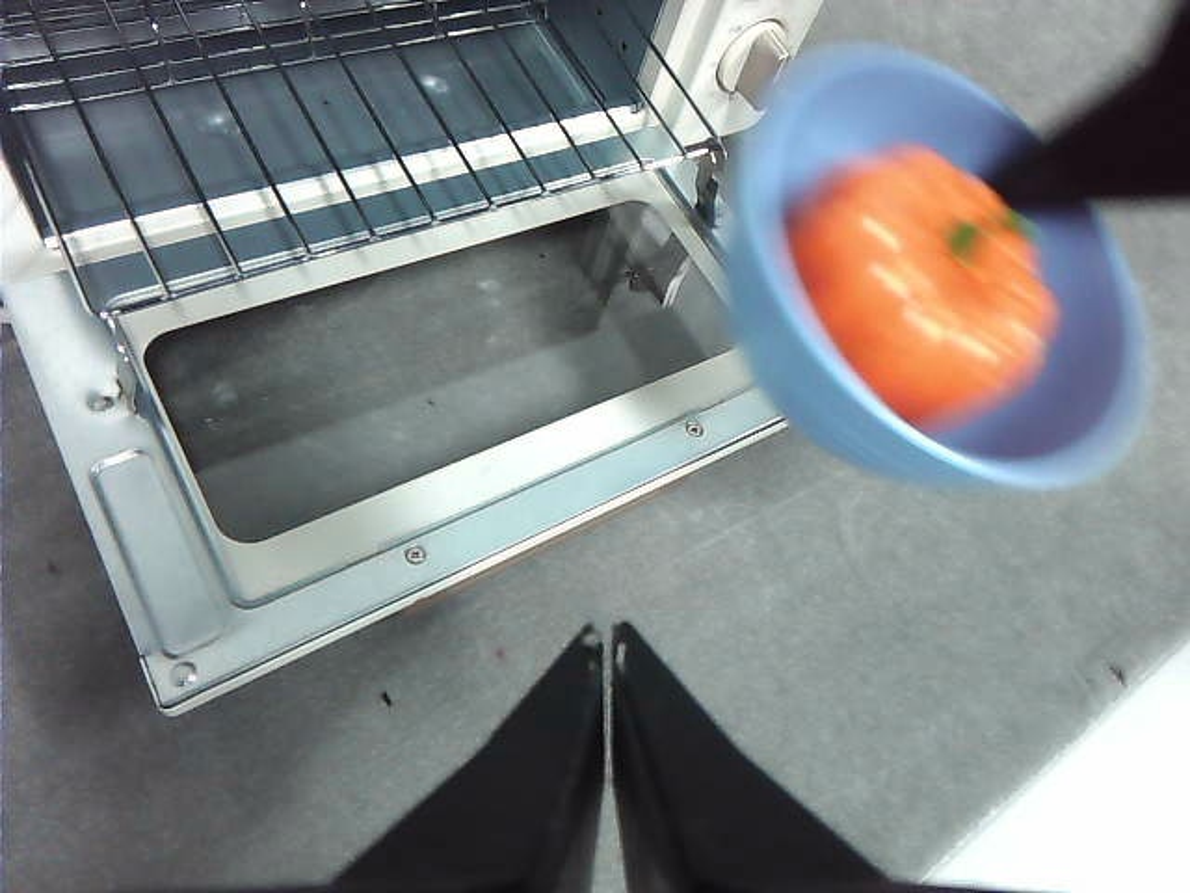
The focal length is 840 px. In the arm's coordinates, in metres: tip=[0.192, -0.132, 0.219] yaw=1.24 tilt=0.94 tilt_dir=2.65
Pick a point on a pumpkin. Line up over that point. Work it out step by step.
Pumpkin: pixel (921, 279)
Going straight down, the gripper lands at: (487, 844)
Offset right in the image ≈ 0.098 m
Offset up in the image ≈ 0.127 m
Image right, in the arm's axes = (cos(yaw), sin(yaw)) = (cos(1.24), sin(1.24)) = (0.325, 0.946)
Image up, in the arm's axes = (-sin(yaw), cos(yaw)) = (-0.946, 0.325)
Move = offset right × image right + offset up × image up = 0.098 × (0.325, 0.946) + 0.127 × (-0.946, 0.325) = (-0.088, 0.134) m
Goal = tip + move = (0.192, -0.132) + (-0.088, 0.134) = (0.104, 0.002) m
Distance to move = √((-0.088)² + 0.134²) = 0.160 m
Already lined up (within 0.02 m)? 0.160 ≥ 0.02, so no
